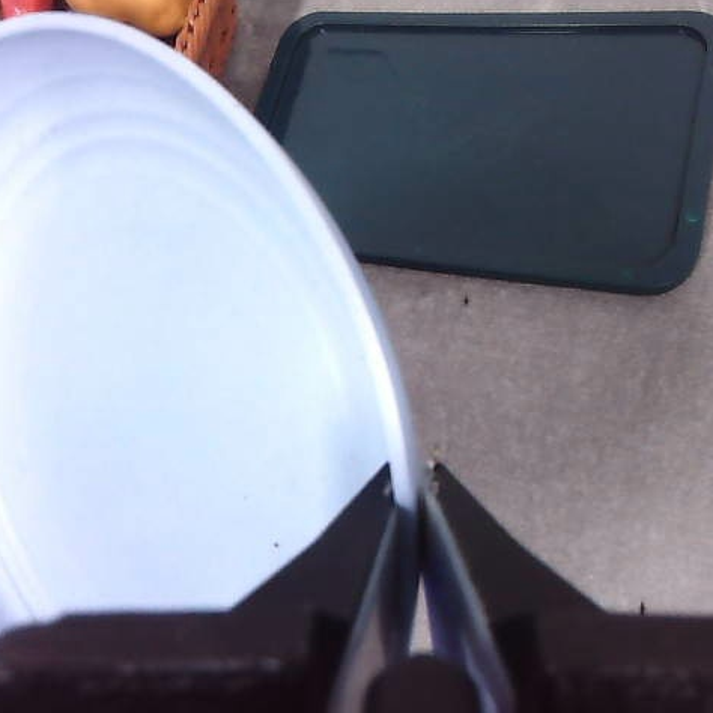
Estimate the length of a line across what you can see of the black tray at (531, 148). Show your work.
Real span ~ 27.1 cm
Edge pixels: (257, 107), (712, 158)
Span in the image = sqrt((712 - 257)**2 + (158 - 107)**2) = 458 px
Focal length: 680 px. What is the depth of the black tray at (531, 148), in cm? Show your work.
Depth = focal length * real span / span in the image = 680 * 27.1 / 458 = 40.2 cm
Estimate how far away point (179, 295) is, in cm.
16.2
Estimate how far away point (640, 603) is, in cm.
28.9
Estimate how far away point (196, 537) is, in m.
0.173
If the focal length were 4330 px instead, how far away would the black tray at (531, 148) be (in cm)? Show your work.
Depth = focal length * real span / span in the image = 4330 * 27.1 / 458 = 256.2 cm
